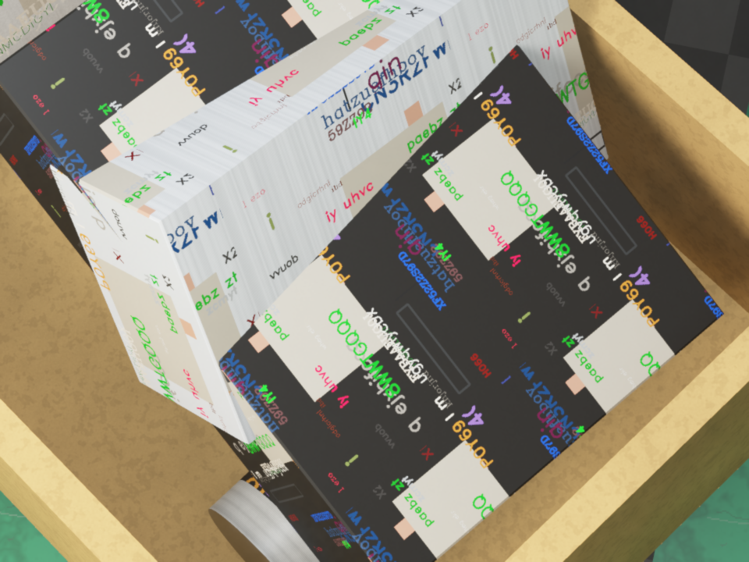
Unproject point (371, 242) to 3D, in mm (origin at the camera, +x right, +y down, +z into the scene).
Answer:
(-1, -13, 853)

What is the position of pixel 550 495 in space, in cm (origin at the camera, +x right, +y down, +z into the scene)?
(6.5, 7.9, 96.6)

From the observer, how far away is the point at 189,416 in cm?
98.3

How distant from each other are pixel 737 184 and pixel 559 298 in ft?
0.270

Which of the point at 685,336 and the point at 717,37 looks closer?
the point at 685,336

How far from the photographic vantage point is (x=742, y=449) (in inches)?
37.23

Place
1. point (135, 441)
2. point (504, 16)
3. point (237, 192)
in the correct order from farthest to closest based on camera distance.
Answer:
point (135, 441) → point (504, 16) → point (237, 192)

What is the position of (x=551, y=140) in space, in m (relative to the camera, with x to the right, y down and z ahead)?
(0.059, -0.047, 0.875)

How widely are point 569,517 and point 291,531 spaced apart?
0.112 metres

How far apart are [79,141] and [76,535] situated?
0.127 metres

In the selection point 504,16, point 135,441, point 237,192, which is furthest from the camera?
point 135,441

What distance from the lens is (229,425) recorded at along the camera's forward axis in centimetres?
85.5

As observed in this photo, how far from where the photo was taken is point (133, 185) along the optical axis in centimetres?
81.9

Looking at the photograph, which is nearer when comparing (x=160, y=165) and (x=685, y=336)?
(x=160, y=165)

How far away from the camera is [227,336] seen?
833mm

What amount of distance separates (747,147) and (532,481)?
16.0 cm

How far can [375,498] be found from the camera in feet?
2.759

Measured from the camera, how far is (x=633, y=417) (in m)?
0.975

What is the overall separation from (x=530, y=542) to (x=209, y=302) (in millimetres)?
129

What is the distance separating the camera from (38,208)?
40.02 inches

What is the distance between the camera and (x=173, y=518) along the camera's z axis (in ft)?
3.181

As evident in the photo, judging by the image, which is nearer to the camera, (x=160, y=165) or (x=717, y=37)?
(x=160, y=165)

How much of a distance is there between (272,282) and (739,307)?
0.227m
